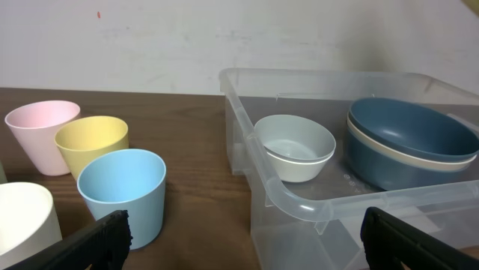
The approach depth from the fingertips to the small yellow cup @ (92, 136) is about 8 inches.
The arm's lateral step to align the jaws with the dark blue bowl @ (403, 124) is 11 inches to the right.
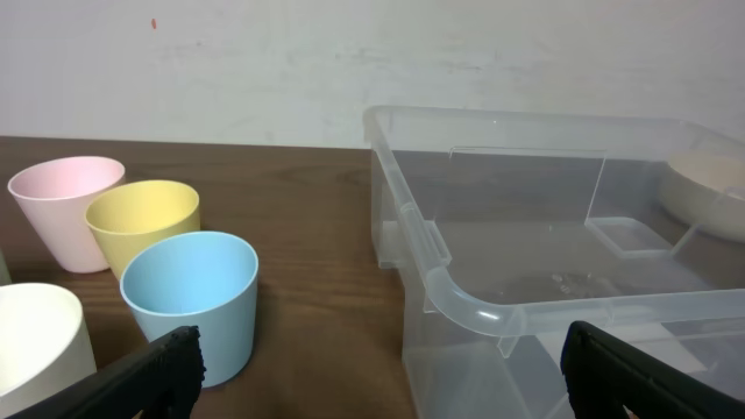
The approach depth from the fingertips to the container @ (531, 239) is about 12 inches.
The arm's lateral step to align the jaws with the container @ (531, 239) is 7 inches to the right.
